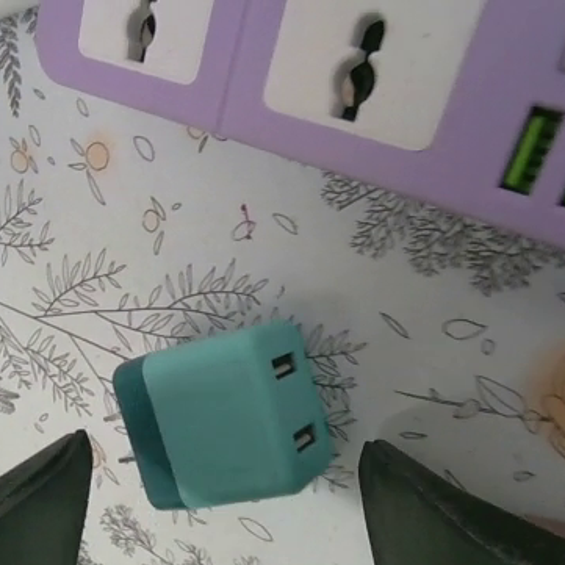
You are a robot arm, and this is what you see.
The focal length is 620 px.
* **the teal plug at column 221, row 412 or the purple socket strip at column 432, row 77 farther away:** the teal plug
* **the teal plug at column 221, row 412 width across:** 0.05m
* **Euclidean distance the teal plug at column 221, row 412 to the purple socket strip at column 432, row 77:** 0.08m
